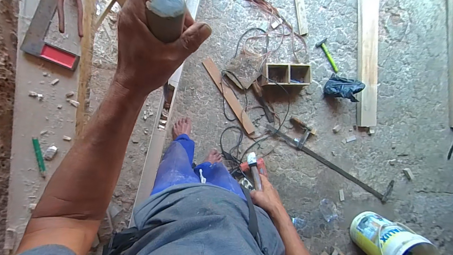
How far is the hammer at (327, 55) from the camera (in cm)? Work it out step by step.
Opposite edges: (323, 38), (336, 72)
Physical size across the view ≈ 24.2 cm
Size in the image = sqrt((336 - 323)^2 + (72 - 38)^2) = 36 px
Focal length ≈ 210 px
Distance from the camera = focal length * physical size / size in the image = 210 * 24.2 / 36 = 141.2 cm
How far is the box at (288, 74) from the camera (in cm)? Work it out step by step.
Opposite edges: (261, 74), (310, 75)
Physical size across the view ≈ 30.7 cm
Size in the image = sqrt((310 - 261)^2 + (75 - 74)^2) = 49 px
Distance from the camera = focal length * physical size / size in the image = 210 * 30.7 / 49 = 131.6 cm
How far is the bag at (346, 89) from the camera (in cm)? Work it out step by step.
Opposite edges: (327, 81), (361, 91)
Physical size across the view ≈ 23.2 cm
Size in the image = sqrt((361 - 327)^2 + (91 - 81)^2) = 35 px
Distance from the camera = focal length * physical size / size in the image = 210 * 23.2 / 35 = 139.2 cm
